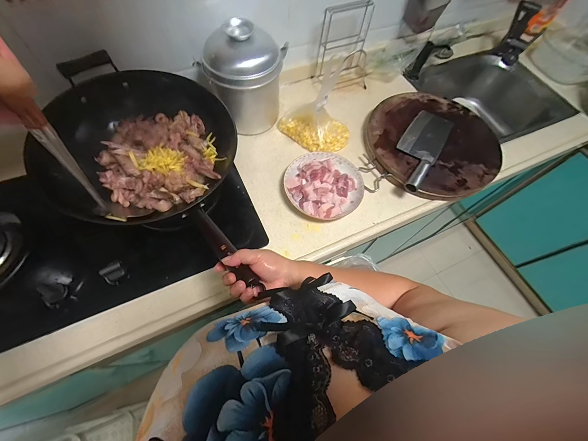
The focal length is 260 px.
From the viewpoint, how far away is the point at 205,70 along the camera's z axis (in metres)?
0.619

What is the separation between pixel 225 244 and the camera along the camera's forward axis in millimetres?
429

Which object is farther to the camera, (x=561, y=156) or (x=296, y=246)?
(x=561, y=156)

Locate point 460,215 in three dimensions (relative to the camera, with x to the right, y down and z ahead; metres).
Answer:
(1.119, -0.032, 1.740)

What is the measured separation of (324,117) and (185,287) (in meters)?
0.587

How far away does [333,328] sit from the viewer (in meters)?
0.254

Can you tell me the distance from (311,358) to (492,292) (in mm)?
1725

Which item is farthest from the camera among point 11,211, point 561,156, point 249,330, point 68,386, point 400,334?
point 561,156

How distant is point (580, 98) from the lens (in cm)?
96.6

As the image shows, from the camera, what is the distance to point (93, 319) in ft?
1.674

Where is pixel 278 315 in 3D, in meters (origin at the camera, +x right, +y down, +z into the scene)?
(-0.017, 0.103, 0.279)

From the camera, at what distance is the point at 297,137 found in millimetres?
749

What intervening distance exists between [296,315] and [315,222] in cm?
39.1

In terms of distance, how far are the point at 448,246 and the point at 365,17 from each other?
131.1 cm

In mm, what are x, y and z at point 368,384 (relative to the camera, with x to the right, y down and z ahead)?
(58, 128, 202)

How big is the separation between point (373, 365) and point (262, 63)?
2.140 feet

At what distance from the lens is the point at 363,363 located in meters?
0.217

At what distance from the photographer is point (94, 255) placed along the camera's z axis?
27.56 inches

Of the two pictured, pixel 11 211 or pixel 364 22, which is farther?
pixel 364 22

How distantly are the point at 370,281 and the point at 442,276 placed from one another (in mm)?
1389

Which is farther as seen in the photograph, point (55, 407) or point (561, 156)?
point (561, 156)

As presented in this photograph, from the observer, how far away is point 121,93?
0.591m

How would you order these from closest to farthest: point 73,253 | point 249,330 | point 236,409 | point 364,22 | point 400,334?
point 236,409 < point 400,334 < point 249,330 < point 73,253 < point 364,22
